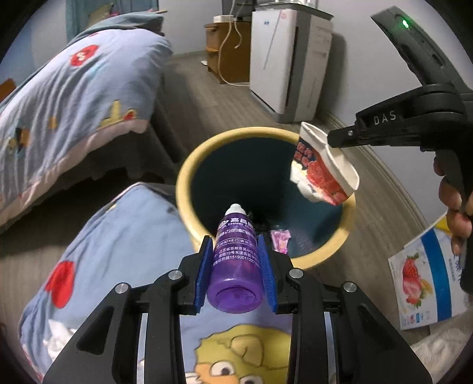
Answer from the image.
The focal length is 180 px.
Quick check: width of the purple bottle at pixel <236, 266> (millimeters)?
27 mm.
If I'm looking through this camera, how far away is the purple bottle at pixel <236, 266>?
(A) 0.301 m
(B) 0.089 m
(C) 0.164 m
B
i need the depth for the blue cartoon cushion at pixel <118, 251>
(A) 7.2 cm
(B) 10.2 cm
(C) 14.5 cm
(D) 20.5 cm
D
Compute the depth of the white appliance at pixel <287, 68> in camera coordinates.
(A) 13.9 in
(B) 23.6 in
B
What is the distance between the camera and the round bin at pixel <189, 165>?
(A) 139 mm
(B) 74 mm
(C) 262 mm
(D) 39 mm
C
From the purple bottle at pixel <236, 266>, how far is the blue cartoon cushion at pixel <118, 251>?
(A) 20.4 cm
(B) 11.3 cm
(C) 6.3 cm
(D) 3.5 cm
A
